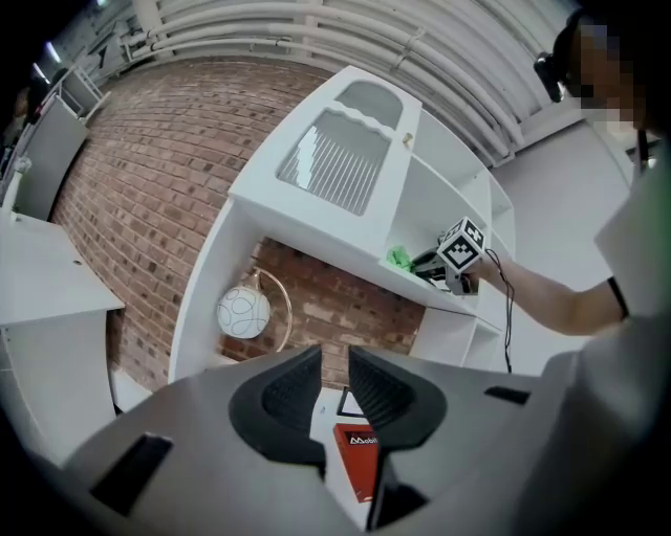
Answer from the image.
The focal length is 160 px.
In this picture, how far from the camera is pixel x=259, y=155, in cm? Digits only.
24.4

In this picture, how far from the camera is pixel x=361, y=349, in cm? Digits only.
9.9

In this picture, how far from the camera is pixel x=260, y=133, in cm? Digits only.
56.0

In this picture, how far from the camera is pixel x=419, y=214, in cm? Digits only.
56.8

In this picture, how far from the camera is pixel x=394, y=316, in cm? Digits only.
65.7

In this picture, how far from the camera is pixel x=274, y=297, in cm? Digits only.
54.4

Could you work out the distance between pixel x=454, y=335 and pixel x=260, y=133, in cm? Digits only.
113.4

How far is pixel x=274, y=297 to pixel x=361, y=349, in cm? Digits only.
50.6

